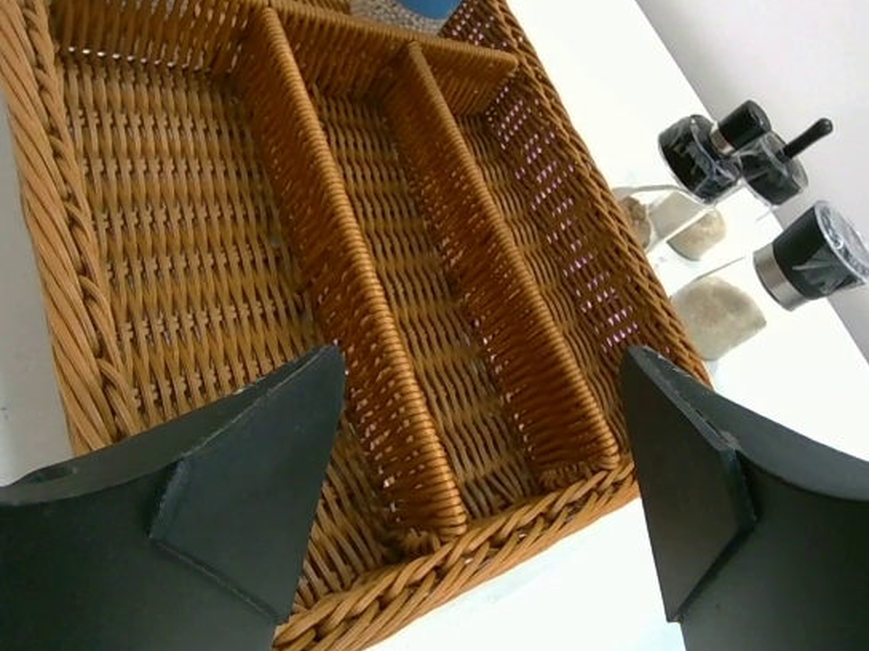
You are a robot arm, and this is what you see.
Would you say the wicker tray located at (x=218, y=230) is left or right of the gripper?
Left
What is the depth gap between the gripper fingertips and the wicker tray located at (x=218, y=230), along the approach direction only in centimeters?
Around 11.5 centimeters
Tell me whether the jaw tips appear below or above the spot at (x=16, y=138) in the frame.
Below
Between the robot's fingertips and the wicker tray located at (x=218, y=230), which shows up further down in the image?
The robot's fingertips
